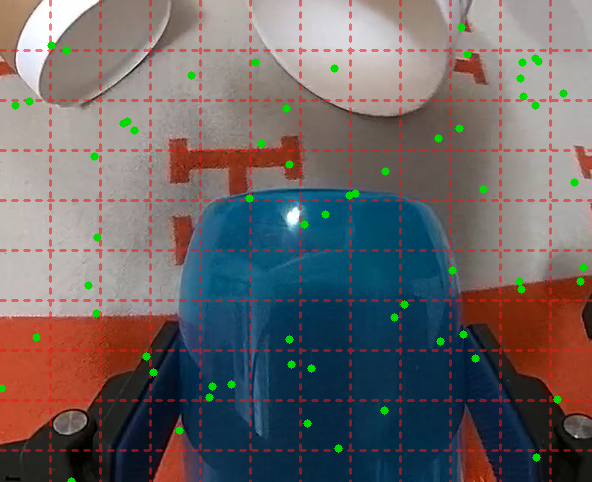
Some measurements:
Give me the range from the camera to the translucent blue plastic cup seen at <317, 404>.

about 8.7 cm

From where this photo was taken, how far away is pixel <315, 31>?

about 14.8 cm

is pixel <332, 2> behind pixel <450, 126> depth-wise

nope

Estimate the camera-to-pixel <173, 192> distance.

about 15.2 cm

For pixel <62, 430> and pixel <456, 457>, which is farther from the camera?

pixel <456, 457>

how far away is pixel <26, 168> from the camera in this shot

about 14.4 cm

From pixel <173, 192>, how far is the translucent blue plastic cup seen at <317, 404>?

about 9.2 cm

